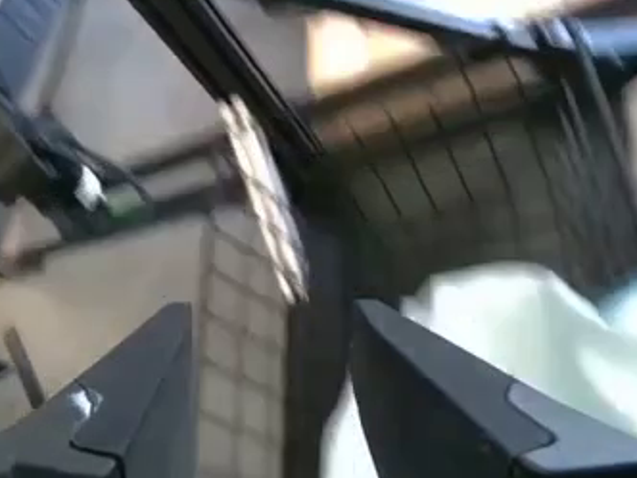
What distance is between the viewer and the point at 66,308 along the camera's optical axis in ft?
6.351

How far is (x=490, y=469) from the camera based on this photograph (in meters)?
0.068

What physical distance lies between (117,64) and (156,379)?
2.671 metres

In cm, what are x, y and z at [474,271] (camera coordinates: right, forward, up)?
(10.2, 43.5, -2.2)

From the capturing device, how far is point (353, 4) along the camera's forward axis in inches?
16.00

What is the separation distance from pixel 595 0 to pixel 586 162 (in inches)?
5.32

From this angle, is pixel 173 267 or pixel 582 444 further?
pixel 173 267

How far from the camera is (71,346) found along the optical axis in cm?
183.2

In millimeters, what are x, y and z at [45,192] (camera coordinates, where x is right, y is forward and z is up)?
(-258, 562, 43)

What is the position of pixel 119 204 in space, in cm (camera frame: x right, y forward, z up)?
(-20.2, 61.6, 3.5)

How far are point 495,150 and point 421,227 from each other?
77 millimetres

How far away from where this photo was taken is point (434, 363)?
0.277 feet

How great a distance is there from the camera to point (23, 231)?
7.439 feet

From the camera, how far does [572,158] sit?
44.6 centimetres

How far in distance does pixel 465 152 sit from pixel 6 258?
217.4 centimetres

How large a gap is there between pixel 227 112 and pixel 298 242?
0.117 m

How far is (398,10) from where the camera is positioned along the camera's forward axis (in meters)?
0.414

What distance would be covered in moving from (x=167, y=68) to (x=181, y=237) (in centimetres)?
77.7

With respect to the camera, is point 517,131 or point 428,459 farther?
point 517,131

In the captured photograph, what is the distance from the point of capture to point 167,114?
2148 mm

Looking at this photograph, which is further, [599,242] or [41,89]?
[41,89]

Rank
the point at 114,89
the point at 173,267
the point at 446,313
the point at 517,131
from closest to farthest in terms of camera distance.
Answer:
the point at 446,313
the point at 517,131
the point at 173,267
the point at 114,89

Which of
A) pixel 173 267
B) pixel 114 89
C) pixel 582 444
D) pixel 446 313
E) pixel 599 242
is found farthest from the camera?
pixel 114 89
